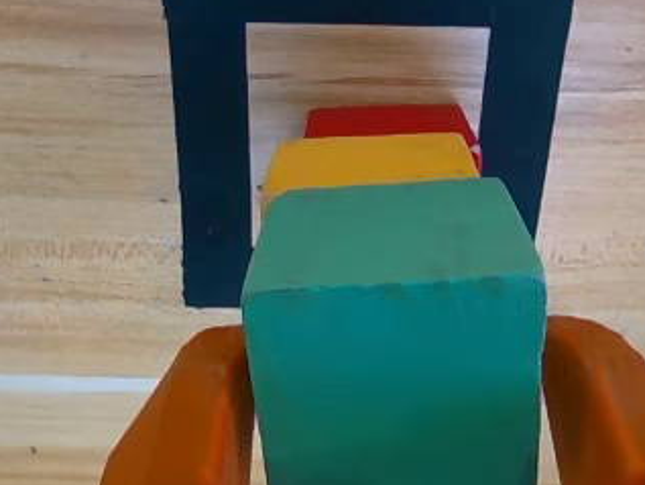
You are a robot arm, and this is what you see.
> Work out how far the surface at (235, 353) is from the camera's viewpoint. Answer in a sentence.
From the lens, the surface at (235, 353) is about 0.128 m away.
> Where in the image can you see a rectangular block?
(395, 351)
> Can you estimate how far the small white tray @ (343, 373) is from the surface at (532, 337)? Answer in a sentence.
I can't find the small white tray in this picture.
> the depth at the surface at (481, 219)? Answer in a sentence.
The surface at (481, 219) lies at roughly 0.123 m from the camera.
